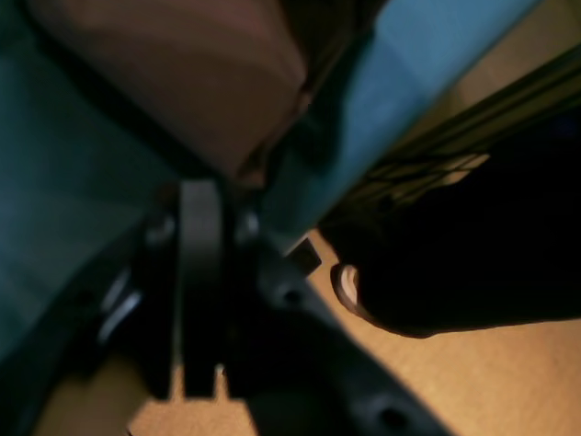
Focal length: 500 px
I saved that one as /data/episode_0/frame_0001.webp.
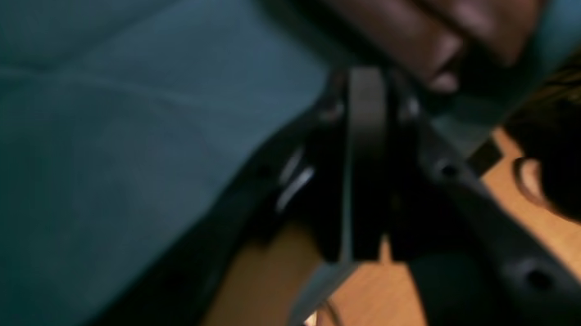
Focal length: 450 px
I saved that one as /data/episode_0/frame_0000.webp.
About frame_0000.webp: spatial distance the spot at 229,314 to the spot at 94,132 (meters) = 0.184
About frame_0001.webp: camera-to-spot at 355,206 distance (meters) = 1.187
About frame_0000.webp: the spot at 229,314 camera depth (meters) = 0.068
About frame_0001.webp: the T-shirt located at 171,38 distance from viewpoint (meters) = 0.228
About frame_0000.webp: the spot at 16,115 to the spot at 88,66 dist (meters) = 0.038
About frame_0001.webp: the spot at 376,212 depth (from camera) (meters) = 1.191
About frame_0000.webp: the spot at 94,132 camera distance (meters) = 0.229
